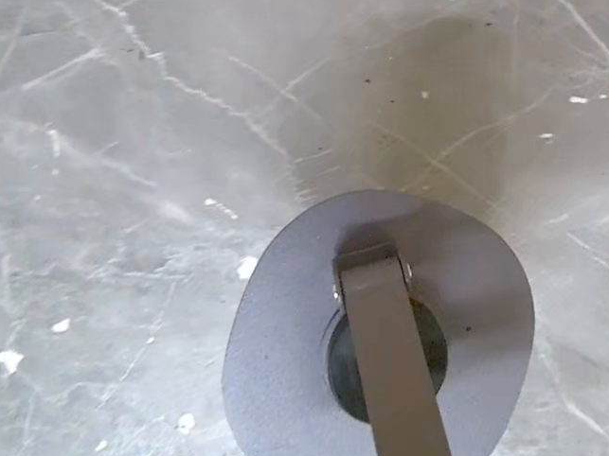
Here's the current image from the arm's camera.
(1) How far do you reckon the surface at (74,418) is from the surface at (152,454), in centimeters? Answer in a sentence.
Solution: distance from the surface at (74,418) to the surface at (152,454) is roughly 3.1 cm
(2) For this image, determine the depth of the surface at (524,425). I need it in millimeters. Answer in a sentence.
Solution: Seen from the camera, the surface at (524,425) lies at a depth of 249 mm.
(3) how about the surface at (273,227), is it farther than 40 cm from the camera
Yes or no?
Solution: no
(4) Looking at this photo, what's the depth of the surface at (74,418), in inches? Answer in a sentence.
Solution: Seen from the camera, the surface at (74,418) lies at a depth of 10.6 in.
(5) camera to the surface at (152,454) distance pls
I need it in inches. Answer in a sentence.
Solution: The surface at (152,454) has a depth from the camera of 10.6 in.
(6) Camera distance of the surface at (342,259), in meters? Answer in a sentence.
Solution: The estimated depth of the surface at (342,259) from the camera is 0.175 m.
